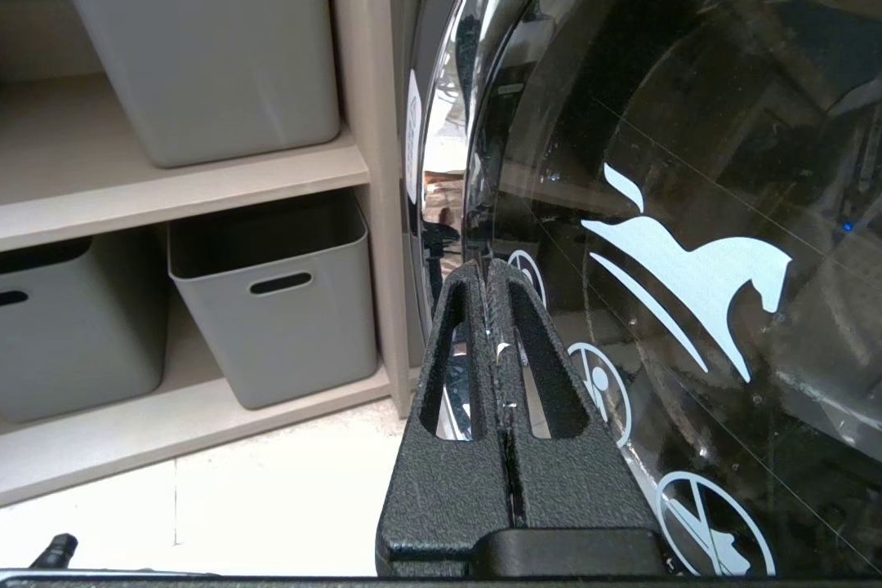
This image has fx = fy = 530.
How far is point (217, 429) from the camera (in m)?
0.815
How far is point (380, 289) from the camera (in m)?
0.732
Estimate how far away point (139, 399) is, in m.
0.844
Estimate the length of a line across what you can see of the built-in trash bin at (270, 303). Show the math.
Real size: about 23.1 cm
Opposite edges: (195, 318), (369, 285)
Apparent size = sqrt((369 - 195)^2 + (318 - 285)^2) = 177 px
